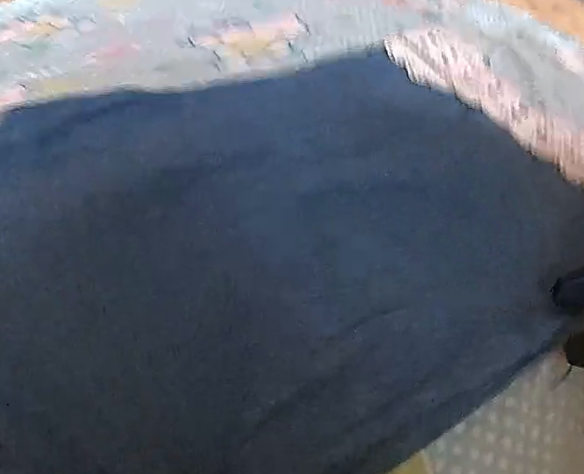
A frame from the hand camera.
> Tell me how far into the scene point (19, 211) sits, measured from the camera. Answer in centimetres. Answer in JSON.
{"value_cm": 19.8}
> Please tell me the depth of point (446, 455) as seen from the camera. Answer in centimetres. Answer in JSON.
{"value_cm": 15.3}
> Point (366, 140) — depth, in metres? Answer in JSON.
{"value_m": 0.254}
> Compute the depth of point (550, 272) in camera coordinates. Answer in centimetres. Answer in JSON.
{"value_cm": 20.9}
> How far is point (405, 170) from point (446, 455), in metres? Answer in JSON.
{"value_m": 0.129}
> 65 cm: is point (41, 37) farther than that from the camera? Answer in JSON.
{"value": false}
